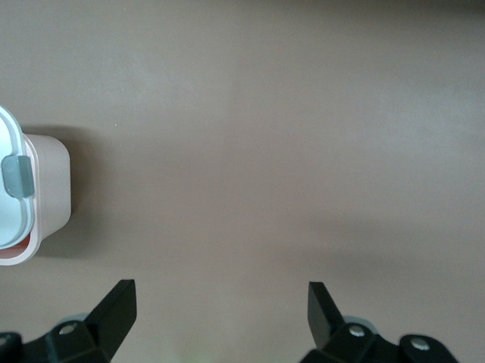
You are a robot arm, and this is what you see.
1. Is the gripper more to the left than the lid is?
No.
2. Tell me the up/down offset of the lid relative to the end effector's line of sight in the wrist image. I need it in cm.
up by 5.2
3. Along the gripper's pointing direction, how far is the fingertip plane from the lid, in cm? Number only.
27.8
